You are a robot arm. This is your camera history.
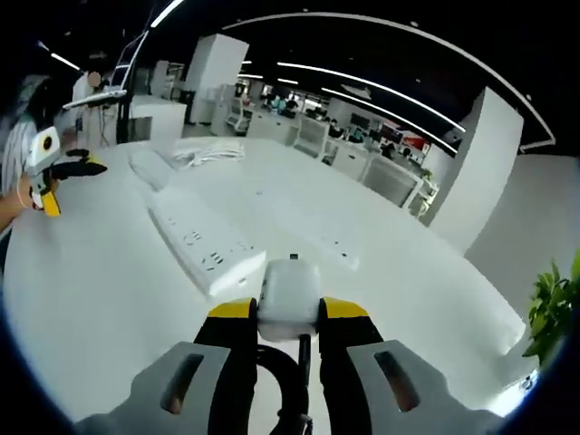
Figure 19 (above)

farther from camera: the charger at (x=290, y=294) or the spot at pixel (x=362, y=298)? The spot at pixel (x=362, y=298)
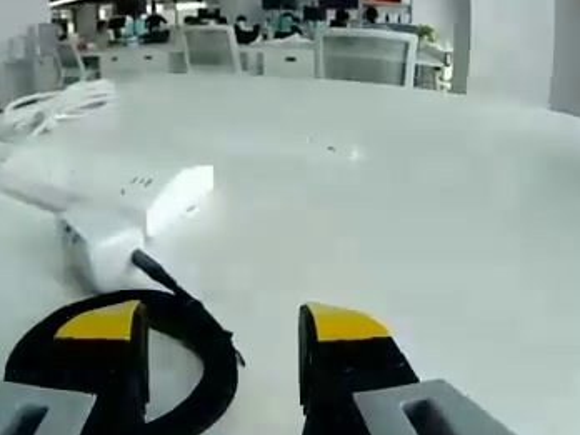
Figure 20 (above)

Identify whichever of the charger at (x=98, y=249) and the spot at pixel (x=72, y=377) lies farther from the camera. The charger at (x=98, y=249)
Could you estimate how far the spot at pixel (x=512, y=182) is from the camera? 351 millimeters
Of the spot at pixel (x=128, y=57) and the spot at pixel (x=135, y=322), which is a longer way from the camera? The spot at pixel (x=128, y=57)
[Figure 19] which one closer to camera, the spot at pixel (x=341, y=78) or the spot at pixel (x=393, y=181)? The spot at pixel (x=393, y=181)
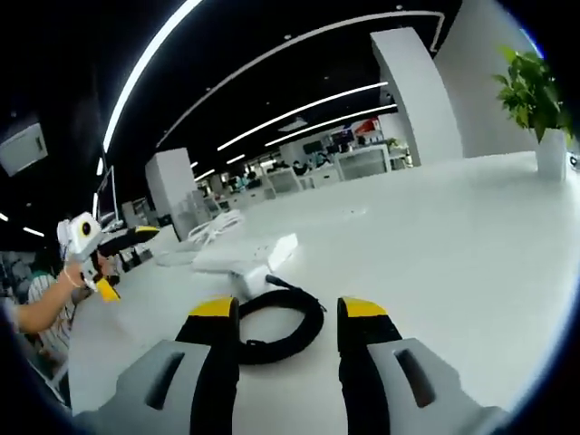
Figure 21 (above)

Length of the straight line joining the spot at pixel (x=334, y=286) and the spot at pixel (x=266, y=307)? 78 millimeters
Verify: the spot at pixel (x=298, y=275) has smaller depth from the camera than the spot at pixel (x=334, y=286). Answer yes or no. No
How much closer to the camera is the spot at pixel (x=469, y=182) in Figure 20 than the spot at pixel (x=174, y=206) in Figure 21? 3837 millimeters
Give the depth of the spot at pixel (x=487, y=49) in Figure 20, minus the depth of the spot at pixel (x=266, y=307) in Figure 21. 1851 millimeters
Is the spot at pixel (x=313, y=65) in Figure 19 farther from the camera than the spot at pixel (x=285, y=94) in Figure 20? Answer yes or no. Yes
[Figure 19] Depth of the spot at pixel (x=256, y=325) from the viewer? 79 millimeters
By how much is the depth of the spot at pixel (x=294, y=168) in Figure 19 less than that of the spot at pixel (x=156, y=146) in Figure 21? 2994 millimeters
